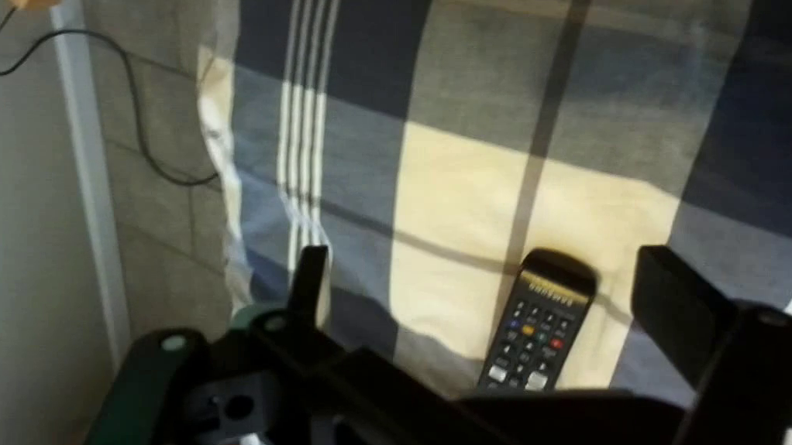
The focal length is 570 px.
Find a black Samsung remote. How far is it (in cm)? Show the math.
Position in the image: (551, 296)
Endpoints: (503, 313), (573, 343)
Span in pixels = √((573 - 503)² + (343 - 313)²) = 76 px
Actual span ≈ 4.4 cm
Distance from the camera = focal length × actual span / span in pixels = 570 × 4.4 / 76 = 33.0 cm
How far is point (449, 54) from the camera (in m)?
0.314
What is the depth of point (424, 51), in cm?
32.0
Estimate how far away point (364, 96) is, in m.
0.348
